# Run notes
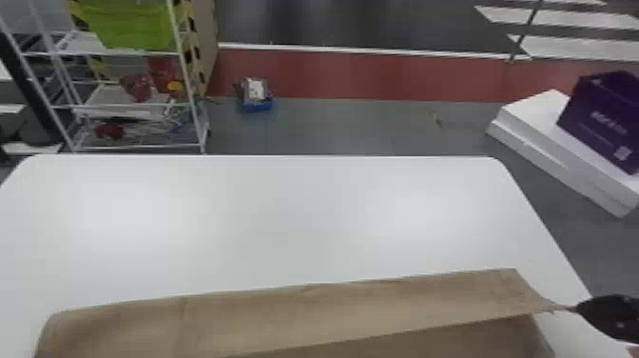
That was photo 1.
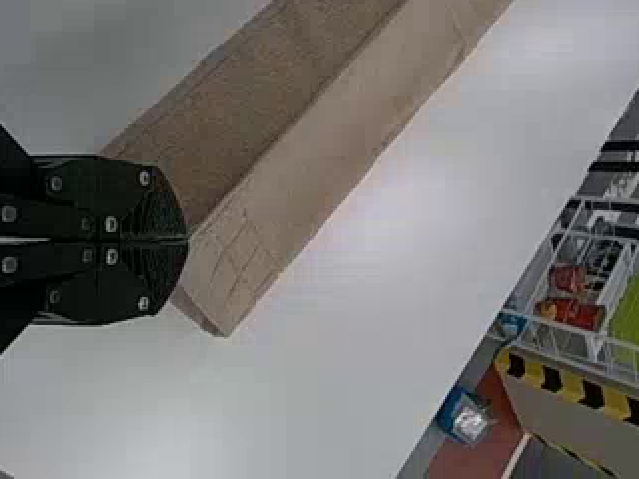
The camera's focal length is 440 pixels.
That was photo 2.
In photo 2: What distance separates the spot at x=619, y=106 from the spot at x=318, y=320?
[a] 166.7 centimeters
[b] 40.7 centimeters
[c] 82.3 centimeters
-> c
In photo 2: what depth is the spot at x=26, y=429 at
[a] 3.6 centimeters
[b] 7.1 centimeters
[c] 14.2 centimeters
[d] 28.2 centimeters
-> d
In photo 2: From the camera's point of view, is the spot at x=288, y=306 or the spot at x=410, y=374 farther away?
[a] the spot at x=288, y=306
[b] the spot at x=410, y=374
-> b
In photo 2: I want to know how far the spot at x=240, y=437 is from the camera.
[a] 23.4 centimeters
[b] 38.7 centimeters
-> b
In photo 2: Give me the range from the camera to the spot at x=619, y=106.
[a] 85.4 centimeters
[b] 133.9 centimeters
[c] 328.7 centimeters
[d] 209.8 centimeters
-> a
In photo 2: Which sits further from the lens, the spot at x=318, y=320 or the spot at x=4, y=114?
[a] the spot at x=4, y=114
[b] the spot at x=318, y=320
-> b
